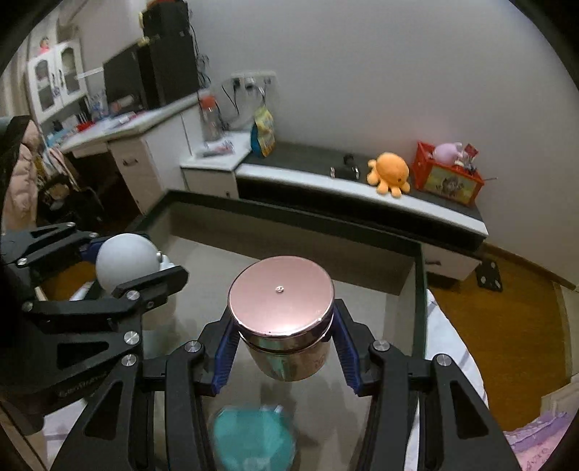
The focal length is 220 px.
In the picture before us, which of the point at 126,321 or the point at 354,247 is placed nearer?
the point at 126,321

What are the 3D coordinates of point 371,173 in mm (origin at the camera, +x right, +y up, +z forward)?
(353, 309, 831)

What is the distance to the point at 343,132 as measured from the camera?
955 mm

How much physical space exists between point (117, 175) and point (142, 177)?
144.9cm

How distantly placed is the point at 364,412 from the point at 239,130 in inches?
50.75

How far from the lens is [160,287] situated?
0.11 meters

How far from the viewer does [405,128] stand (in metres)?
0.83

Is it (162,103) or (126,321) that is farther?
(162,103)

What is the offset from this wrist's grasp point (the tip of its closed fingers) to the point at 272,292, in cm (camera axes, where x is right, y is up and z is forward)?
(-0.6, 1.9, -4.1)

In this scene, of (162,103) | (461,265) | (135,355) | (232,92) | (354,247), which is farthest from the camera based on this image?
(232,92)

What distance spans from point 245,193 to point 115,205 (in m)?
1.38

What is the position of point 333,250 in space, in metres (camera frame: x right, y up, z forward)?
(0.045, -0.002, 0.204)

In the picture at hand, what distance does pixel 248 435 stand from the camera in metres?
0.10

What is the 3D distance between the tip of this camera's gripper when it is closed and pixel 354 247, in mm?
97

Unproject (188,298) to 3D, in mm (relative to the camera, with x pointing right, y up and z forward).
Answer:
(-94, -49, 200)

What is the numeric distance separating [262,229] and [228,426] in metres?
0.17

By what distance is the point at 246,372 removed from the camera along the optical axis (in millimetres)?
158

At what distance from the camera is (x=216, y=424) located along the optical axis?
10.1cm

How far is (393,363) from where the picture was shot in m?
0.06

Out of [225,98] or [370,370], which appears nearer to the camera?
[370,370]

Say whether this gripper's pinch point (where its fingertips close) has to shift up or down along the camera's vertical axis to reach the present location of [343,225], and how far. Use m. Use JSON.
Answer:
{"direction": "up", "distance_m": 0.056}

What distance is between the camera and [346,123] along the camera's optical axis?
0.92 meters

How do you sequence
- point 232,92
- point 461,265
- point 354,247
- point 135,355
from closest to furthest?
point 135,355 → point 354,247 → point 461,265 → point 232,92

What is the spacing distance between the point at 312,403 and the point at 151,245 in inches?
6.39

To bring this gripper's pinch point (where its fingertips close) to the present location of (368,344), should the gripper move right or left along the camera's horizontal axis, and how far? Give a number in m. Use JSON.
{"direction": "right", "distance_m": 0.030}

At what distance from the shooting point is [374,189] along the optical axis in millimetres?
810

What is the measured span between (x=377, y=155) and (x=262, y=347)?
113.9cm
